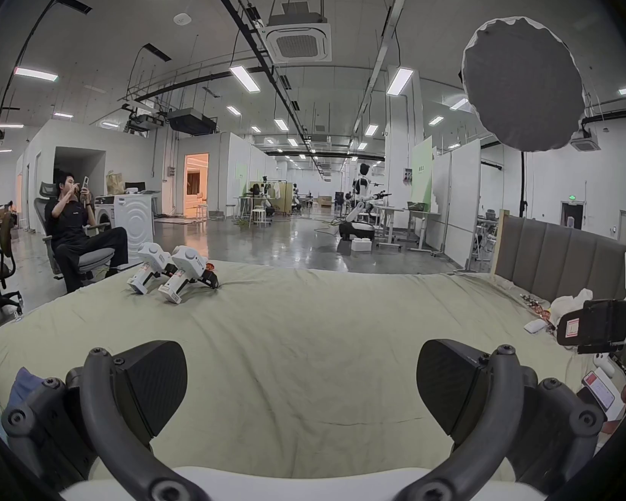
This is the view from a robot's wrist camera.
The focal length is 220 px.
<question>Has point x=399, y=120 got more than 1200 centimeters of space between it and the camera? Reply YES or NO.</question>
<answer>NO</answer>
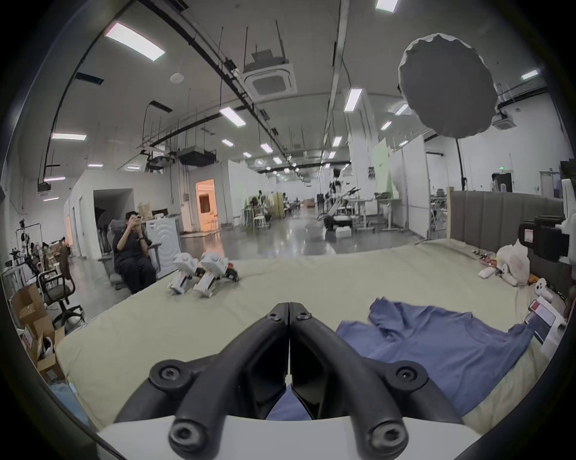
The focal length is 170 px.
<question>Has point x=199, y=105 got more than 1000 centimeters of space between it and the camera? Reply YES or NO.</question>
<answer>NO</answer>
